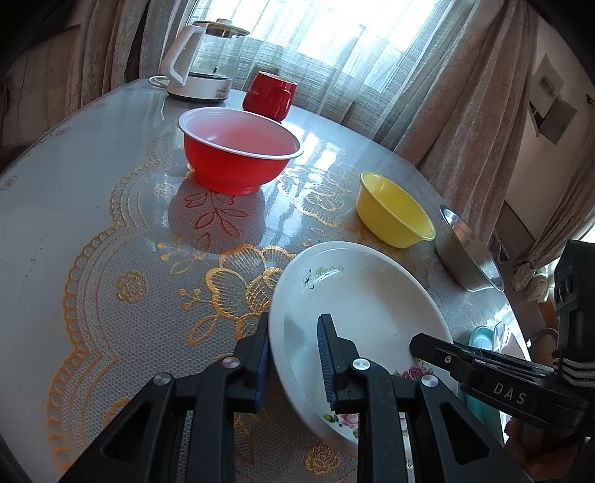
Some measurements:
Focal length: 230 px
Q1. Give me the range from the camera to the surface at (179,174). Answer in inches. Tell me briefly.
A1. Depth: 7.3 inches.

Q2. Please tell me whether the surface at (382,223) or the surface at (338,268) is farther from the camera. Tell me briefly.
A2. I think the surface at (382,223).

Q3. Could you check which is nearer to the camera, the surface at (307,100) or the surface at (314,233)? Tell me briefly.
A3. The surface at (314,233) is closer to the camera.

